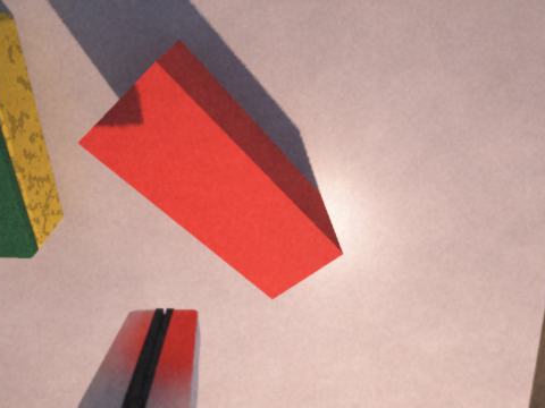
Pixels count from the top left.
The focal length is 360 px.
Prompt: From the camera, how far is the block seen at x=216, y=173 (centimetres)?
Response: Roughly 12.4 centimetres

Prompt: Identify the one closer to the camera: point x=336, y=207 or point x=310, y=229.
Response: Point x=310, y=229

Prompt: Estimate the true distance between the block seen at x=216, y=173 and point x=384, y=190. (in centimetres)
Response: Roughly 10.3 centimetres

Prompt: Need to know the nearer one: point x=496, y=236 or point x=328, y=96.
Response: Point x=328, y=96

